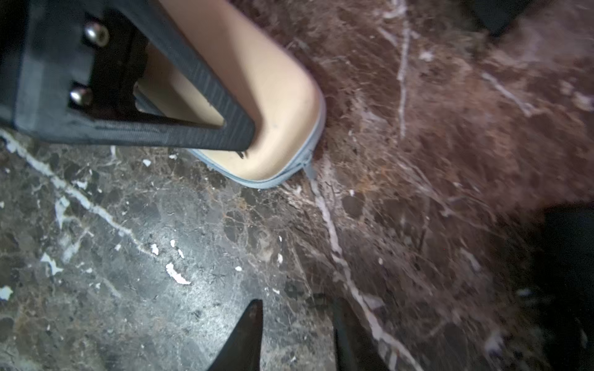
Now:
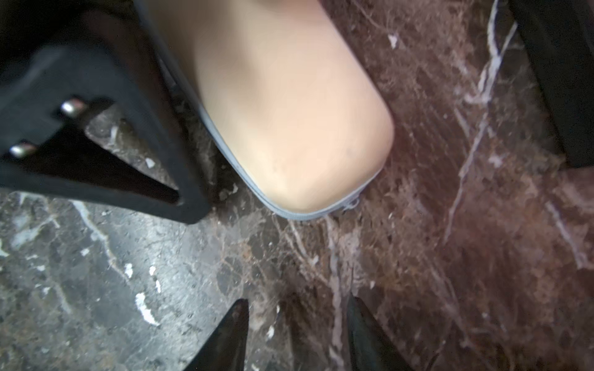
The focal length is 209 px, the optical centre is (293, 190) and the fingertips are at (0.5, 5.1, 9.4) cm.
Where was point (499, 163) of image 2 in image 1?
[430, 56]
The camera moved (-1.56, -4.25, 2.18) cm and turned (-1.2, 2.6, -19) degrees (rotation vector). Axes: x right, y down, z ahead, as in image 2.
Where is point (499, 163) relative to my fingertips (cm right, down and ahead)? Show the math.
Same point in image 1: (430, 56)
Lens distortion: small, but non-square pixels can throw off triangulation
Estimated depth: about 13.8 cm
Right of the camera = (x - centre x) * depth / focal length = (499 - 293) * 13.8 / 209 = 13.6 cm
Down from the camera = (y - centre y) * depth / focal length = (163 - 190) * 13.8 / 209 = -1.8 cm
From the fingertips = (right, down, depth) - fingertips = (13.6, -1.8, 13.8) - (0.5, 5.1, 9.4) = (13.1, -6.9, 4.4) cm
Would the fingertips close on that exact spot? no
